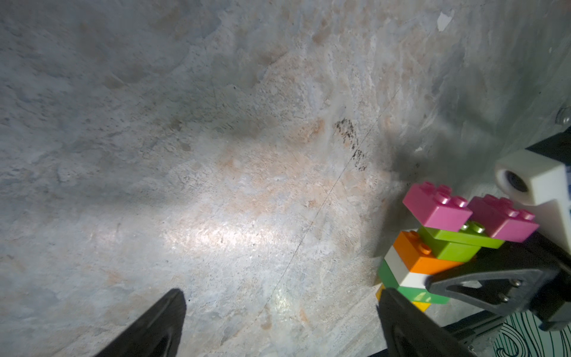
> How much more forward travel do the fingers need to be level with the orange block at column 414, row 265? Tell me briefly.
The orange block at column 414, row 265: 7.0 cm.
> How should I move, left or right, to get my gripper in line with the orange block at column 414, row 265? Tell me briefly.
It's right for the orange block at column 414, row 265.
